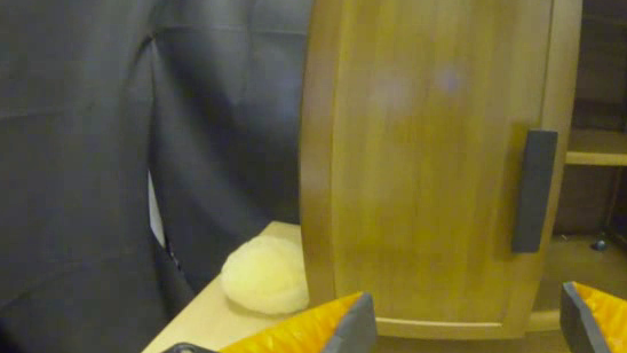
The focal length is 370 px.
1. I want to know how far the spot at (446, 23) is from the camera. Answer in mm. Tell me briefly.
326 mm.
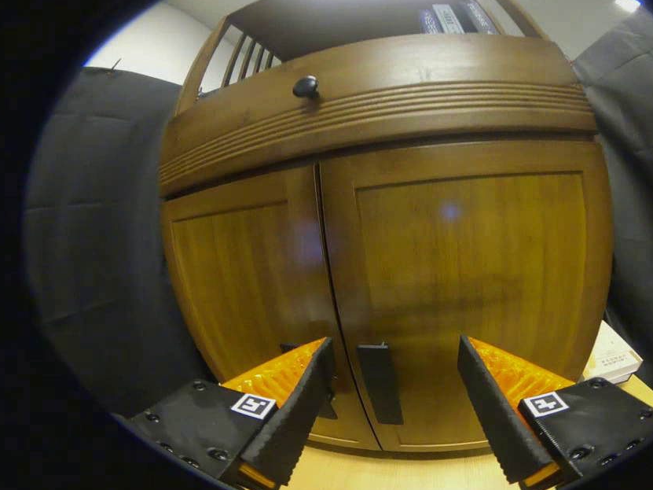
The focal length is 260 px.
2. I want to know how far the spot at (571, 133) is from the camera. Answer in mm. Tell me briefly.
123 mm.
